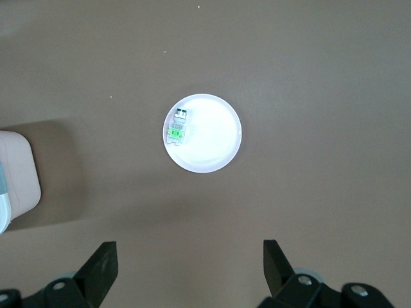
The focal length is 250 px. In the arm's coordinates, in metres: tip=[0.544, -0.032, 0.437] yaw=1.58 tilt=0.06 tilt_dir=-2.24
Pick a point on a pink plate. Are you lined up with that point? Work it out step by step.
Pink plate: pixel (212, 150)
Spot straight below the gripper: (208, 165)
Error right in the picture ≈ 0.008 m
Error up in the picture ≈ 0.034 m
Picture right, in the arm's axes = (cos(yaw), sin(yaw)) = (cos(1.58), sin(1.58)) = (-0.009, 1.000)
Picture up, in the arm's axes = (-sin(yaw), cos(yaw)) = (-1.000, -0.009)
Move = error right · picture right + error up · picture up = 0.008 · (-0.009, 1.000) + 0.034 · (-1.000, -0.009) = (-0.034, 0.008) m
New position = tip + move = (0.544, -0.032) + (-0.034, 0.008) = (0.510, -0.024) m
Length of the move = √((-0.034)² + 0.008²) = 0.035 m
Lined up (within 0.02 m)? 0.035 ≥ 0.02, so no
